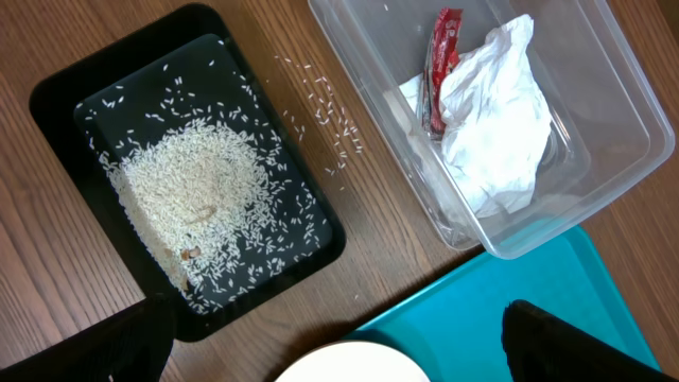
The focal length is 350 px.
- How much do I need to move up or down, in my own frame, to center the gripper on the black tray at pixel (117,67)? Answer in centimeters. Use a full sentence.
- In the gripper's frame, the black tray sits relative to its pointing line, up or down, at 3.6 centimetres up.
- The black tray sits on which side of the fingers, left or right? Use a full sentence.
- Measured against the claw, the black tray lies left.
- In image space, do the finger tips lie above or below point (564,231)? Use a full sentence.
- In the photo, the finger tips are below point (564,231).
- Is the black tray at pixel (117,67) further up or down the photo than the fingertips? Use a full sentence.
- The black tray at pixel (117,67) is further up in the photo.
